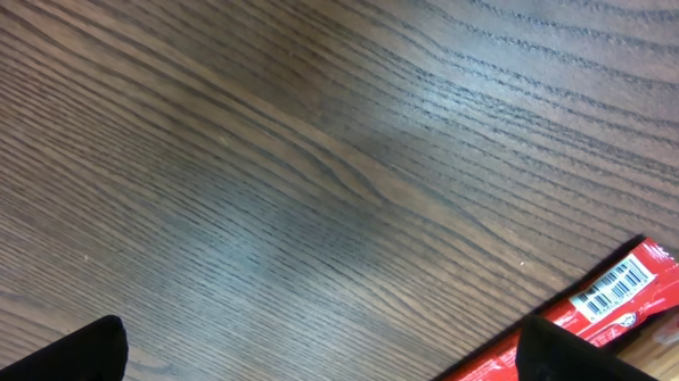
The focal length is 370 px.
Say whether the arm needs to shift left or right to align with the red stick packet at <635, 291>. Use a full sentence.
The side of the gripper that the red stick packet at <635, 291> is on is the right.
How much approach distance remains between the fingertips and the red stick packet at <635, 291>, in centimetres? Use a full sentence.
Along where the gripper points, the separation between its tips and the red stick packet at <635, 291> is 6.2 cm.
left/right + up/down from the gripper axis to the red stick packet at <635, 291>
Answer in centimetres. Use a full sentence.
To center the red stick packet at <635, 291> on the tool axis, the gripper moves 14.6 cm to the right and 3.6 cm down.
